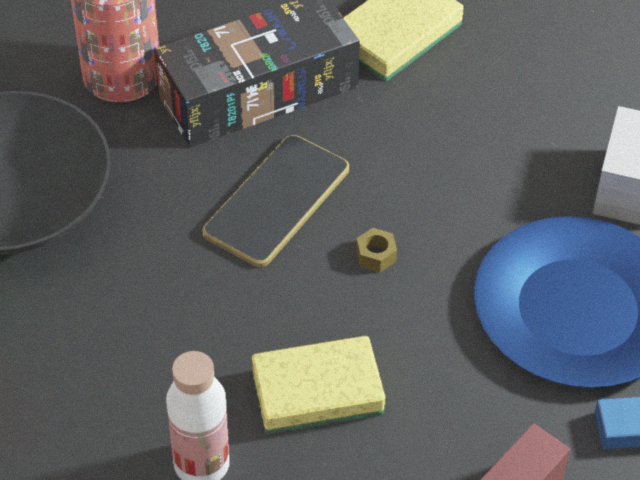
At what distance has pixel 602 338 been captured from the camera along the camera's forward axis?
1358 millimetres

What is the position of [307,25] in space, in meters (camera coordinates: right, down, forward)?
(-0.012, -0.201, 1.503)

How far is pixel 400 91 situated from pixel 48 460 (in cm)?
50.4

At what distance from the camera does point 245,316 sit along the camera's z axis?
137.3 centimetres

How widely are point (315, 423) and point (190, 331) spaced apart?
142 mm

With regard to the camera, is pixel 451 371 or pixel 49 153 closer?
pixel 451 371

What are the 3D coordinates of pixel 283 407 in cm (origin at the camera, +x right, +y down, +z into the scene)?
(-2.9, 13.4, 128.6)

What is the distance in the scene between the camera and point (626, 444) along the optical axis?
1291 mm

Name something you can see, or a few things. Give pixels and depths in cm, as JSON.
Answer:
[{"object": "nut", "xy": [376, 258], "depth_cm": 139.2}, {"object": "plate", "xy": [565, 300], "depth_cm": 138.2}]

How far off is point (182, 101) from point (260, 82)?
7.4 centimetres

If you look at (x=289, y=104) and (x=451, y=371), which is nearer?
(x=451, y=371)

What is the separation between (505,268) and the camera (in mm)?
1394

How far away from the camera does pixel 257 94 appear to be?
4.858ft

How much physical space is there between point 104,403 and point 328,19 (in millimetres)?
433

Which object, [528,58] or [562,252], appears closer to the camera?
[562,252]

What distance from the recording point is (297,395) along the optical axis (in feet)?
4.24

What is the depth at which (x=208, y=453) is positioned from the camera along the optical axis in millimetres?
1233

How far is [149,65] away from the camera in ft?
4.93
